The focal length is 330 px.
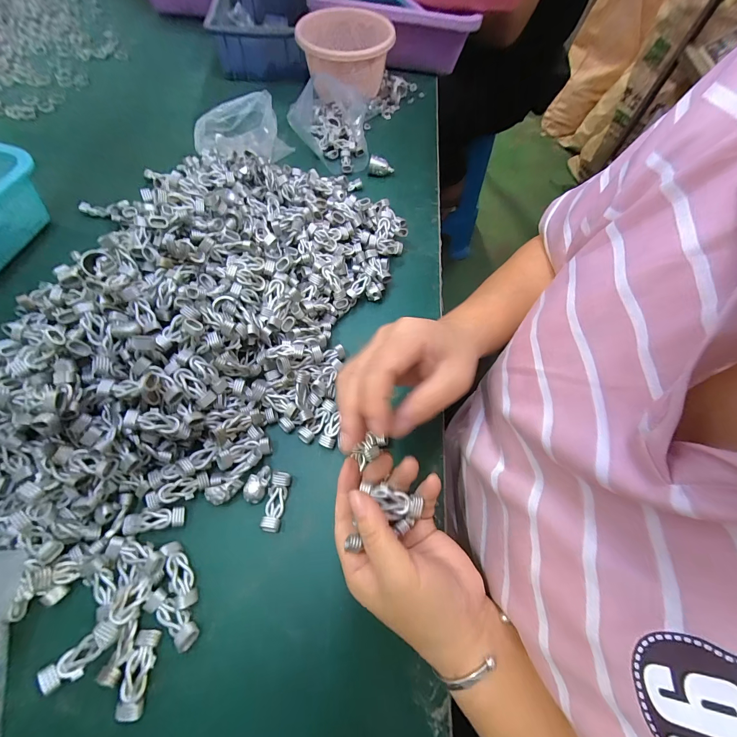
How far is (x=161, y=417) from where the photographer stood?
0.853 ft

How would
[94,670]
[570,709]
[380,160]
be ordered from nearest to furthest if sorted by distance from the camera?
[570,709], [94,670], [380,160]

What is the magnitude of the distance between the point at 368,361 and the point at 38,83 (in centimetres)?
81.6

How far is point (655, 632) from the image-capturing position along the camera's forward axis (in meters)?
0.13

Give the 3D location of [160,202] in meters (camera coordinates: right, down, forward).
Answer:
(-0.201, -0.161, 0.316)

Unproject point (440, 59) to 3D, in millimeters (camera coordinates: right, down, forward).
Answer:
(124, -535, 566)

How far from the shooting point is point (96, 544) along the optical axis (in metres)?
0.24

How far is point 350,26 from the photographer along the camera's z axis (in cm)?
52.9

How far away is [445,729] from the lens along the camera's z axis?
0.22m

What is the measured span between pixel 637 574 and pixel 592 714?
0.212 feet

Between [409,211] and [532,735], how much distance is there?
19.60 inches

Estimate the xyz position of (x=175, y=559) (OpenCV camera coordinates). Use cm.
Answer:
(-14.5, 14.4, 24.7)

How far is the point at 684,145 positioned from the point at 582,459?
0.562 feet

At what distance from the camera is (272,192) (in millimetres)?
386

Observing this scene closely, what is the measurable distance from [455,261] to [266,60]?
962 millimetres

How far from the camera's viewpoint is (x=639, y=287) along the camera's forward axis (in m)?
0.17

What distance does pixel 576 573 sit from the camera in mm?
166

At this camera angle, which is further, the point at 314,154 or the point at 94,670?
the point at 314,154

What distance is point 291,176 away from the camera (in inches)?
17.57

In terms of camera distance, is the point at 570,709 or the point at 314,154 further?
the point at 314,154

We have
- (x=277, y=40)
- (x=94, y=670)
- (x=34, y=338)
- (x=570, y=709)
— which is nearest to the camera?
(x=570, y=709)

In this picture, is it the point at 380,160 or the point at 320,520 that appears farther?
the point at 380,160

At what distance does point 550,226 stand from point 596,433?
0.20m
